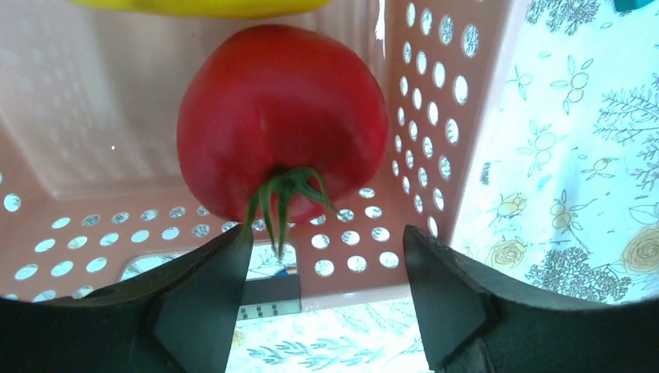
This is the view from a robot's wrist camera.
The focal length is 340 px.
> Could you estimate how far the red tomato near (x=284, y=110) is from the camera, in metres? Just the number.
0.126
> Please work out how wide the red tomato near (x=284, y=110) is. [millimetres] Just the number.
87
